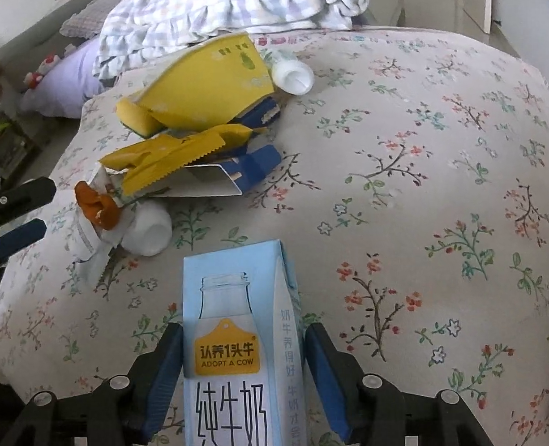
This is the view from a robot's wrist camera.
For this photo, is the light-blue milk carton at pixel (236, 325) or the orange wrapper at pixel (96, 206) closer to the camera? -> light-blue milk carton
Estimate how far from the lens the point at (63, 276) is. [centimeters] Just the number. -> 20.7
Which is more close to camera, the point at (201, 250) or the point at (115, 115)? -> point at (201, 250)
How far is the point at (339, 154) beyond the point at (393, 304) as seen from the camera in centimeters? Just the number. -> 6.7
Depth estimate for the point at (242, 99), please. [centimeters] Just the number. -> 21.0
